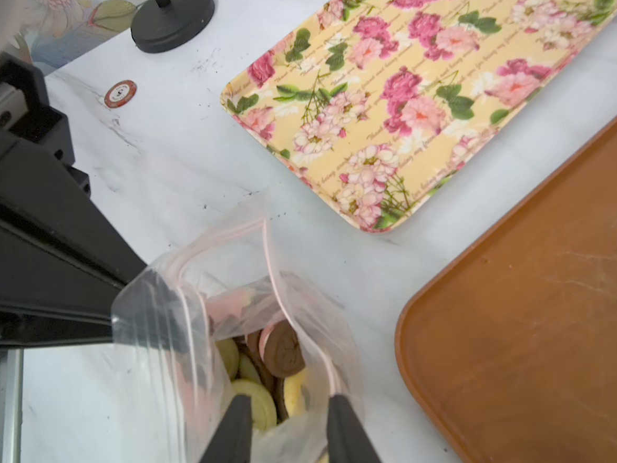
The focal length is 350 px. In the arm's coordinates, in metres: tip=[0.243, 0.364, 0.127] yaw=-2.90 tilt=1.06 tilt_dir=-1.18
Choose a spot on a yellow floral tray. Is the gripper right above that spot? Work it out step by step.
Yellow floral tray: at (390, 86)
Spot straight below the gripper: (345, 443)
Gap right in the picture ≈ 0.057 m
Gap up in the picture ≈ 0.237 m
Picture right, in the arm's axes = (cos(yaw), sin(yaw)) = (cos(-2.90), sin(-2.90)) = (-0.971, -0.239)
Picture up, in the arm's axes = (-sin(yaw), cos(yaw)) = (0.239, -0.971)
Move = gap right * picture right + gap up * picture up = 0.057 * (-0.971, -0.239) + 0.237 * (0.239, -0.971) = (0.001, -0.244) m
New position = tip + move = (0.243, 0.364) + (0.001, -0.244) = (0.244, 0.120) m
Length of the move = sqrt(0.001^2 + (-0.244)^2) = 0.244 m
Lined up (within 0.02 m)? 0.244 >= 0.02, so no
